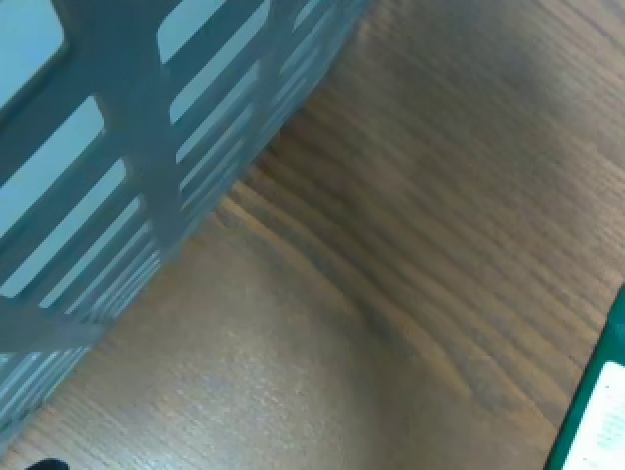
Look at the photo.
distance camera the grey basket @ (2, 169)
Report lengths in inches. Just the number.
2.6
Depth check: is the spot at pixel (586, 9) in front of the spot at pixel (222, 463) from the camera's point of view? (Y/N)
N
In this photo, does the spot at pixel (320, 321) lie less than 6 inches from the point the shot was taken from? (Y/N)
N
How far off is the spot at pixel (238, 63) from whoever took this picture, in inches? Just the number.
4.5
